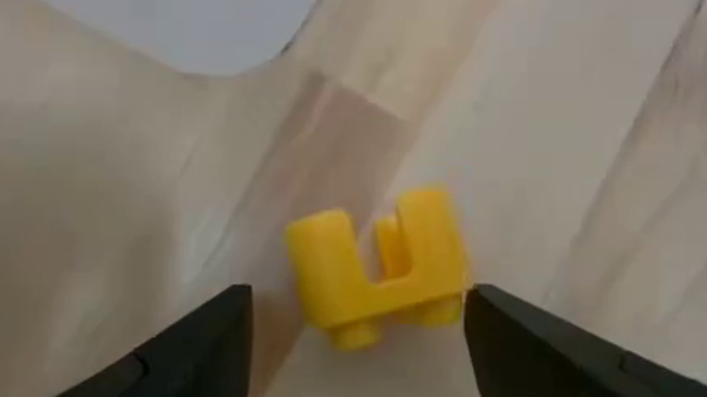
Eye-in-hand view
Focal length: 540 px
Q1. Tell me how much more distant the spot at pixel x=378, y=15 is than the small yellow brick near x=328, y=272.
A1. 0.029 m

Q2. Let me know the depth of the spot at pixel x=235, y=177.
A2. 0.124 m

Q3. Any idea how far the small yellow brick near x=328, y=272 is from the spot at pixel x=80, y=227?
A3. 0.059 m

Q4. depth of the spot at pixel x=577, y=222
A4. 0.130 m

